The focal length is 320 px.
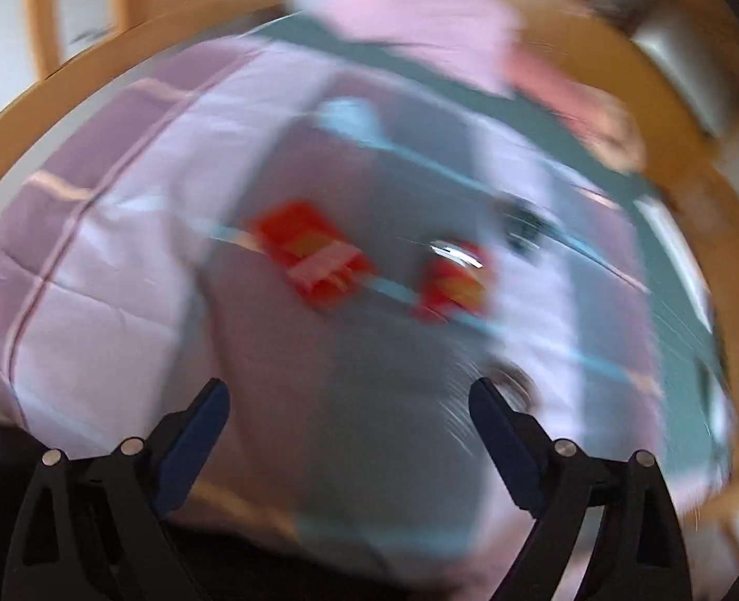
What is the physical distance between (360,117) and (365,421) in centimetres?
32.3

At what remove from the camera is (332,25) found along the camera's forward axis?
1.897ft

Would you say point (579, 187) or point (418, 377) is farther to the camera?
point (579, 187)

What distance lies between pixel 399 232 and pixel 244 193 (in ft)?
0.50

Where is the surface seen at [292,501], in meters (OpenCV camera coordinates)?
(-0.049, 0.135, 0.179)

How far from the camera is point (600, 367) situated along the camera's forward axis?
1.071 feet

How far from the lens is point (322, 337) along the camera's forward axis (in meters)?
0.24

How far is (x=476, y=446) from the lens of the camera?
23.6 centimetres

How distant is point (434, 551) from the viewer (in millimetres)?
191

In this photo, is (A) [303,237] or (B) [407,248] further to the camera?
(B) [407,248]

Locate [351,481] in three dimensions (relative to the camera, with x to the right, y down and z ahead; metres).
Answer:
(-0.011, 0.125, 0.197)

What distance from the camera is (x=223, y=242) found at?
0.24 metres

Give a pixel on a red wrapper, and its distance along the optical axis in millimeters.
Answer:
[452, 283], 264 millimeters

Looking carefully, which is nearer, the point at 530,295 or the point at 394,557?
the point at 394,557

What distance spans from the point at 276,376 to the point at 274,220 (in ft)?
0.40

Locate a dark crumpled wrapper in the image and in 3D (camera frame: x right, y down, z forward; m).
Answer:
[523,226], at (0.176, -0.083, 0.329)

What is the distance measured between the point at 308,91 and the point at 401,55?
0.36 metres

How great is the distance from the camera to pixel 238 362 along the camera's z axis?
0.21 metres

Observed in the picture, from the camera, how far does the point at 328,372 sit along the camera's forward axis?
0.744 ft

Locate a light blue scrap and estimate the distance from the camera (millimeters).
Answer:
[348,116], 336 millimeters

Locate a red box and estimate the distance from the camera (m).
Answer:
(309, 257), 0.240 m
